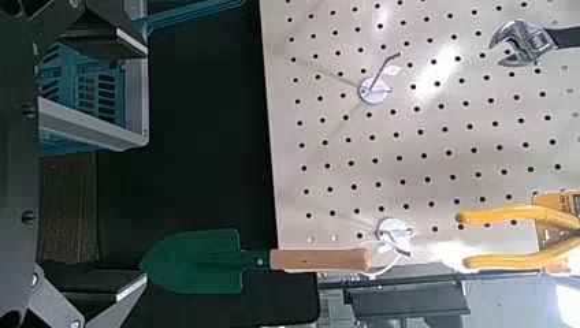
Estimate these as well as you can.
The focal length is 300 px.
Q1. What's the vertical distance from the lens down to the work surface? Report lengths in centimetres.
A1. It's 38.5 cm up.

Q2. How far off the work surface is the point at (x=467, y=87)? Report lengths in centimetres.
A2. It's 2.2 cm up.

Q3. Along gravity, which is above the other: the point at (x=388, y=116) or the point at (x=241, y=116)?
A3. It's the point at (x=388, y=116).

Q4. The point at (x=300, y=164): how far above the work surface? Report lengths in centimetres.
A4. Its height is 2.1 cm.

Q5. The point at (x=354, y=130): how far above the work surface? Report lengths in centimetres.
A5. Its height is 2.1 cm.

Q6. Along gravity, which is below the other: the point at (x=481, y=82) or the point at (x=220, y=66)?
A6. The point at (x=220, y=66) is lower.

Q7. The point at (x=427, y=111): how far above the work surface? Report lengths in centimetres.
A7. Its height is 2.2 cm.

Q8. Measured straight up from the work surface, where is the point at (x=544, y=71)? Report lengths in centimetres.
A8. Its height is 2.3 cm.

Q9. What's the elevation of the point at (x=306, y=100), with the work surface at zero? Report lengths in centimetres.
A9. It's 2.0 cm up.

